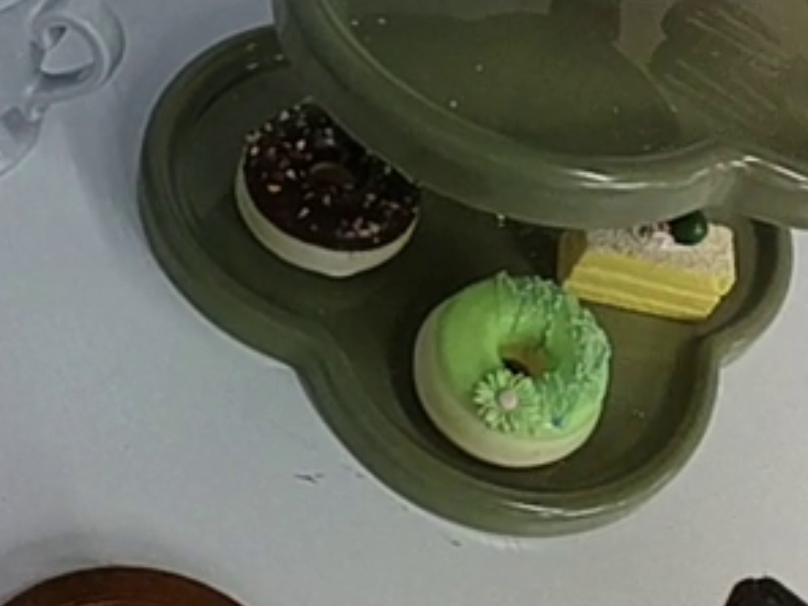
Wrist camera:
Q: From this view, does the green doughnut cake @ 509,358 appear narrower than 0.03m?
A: no
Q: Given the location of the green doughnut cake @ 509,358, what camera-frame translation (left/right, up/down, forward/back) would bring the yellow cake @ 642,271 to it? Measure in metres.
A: 0.056 left / 0.027 down / 0.023 back
